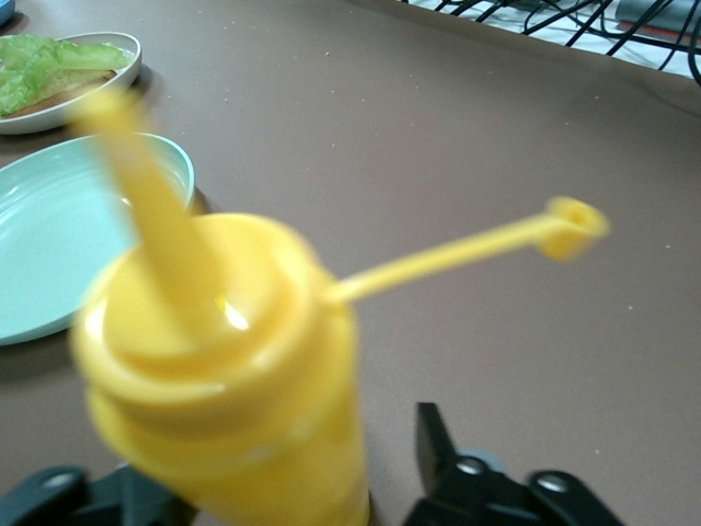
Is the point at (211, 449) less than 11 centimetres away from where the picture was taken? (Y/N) Y
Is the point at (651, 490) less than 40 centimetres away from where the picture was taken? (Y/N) Y
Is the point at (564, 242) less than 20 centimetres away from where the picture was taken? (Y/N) N
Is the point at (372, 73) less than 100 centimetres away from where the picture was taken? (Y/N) Y
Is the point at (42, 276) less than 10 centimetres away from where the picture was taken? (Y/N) N
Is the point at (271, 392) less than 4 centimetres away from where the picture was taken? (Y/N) N
